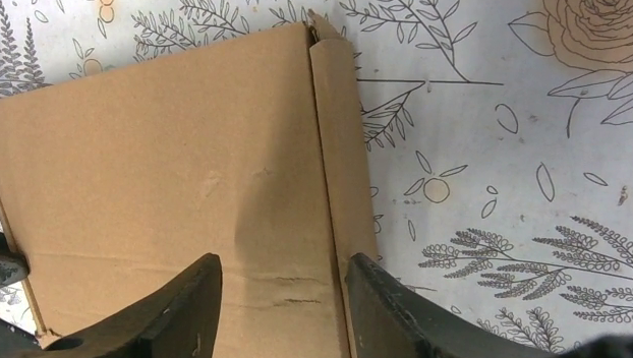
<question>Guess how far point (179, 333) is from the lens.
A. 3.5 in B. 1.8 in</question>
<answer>A</answer>
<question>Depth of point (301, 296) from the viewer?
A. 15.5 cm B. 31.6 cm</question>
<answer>A</answer>
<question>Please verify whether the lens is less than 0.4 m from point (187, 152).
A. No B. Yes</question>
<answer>B</answer>
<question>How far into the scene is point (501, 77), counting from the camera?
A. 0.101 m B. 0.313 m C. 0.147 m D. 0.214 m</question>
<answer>C</answer>
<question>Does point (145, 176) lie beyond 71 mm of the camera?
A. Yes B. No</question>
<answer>A</answer>
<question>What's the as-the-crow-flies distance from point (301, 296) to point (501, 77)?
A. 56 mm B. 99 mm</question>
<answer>B</answer>
